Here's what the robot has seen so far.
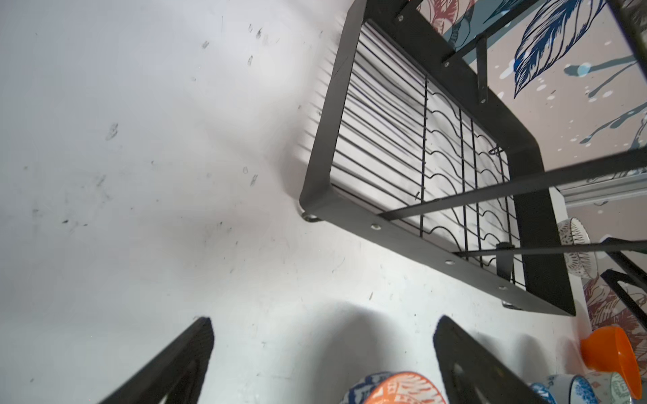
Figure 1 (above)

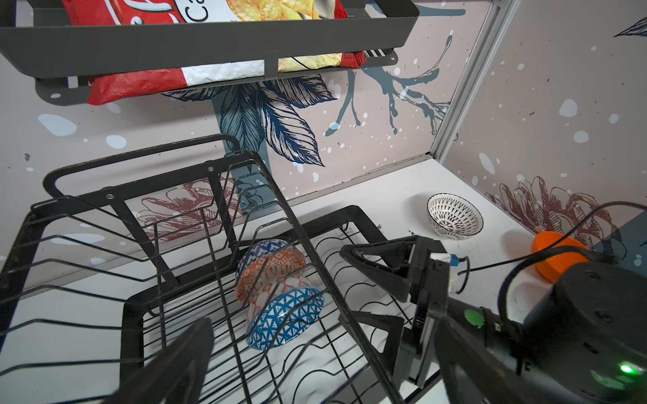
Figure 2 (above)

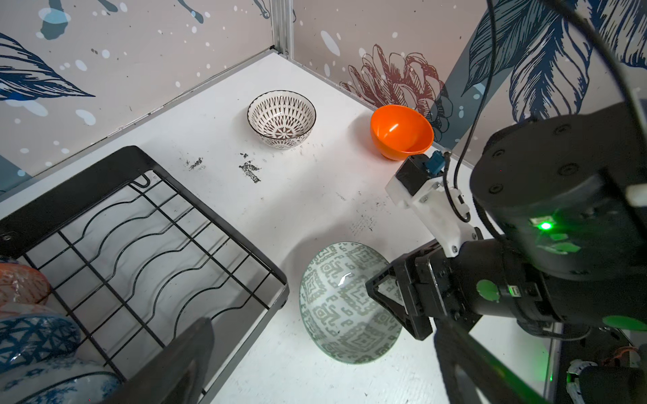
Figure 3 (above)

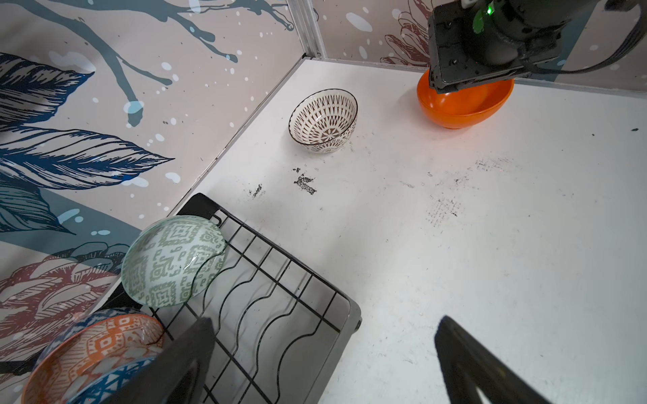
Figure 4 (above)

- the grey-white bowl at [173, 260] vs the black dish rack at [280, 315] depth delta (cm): 5.2
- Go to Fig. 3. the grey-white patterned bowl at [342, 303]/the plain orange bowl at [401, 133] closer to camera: grey-white patterned bowl
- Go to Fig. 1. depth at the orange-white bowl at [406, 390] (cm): 18.1
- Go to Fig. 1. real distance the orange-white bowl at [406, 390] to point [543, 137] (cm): 69.2
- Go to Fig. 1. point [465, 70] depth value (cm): 34.2
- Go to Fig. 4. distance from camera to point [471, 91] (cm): 33.8
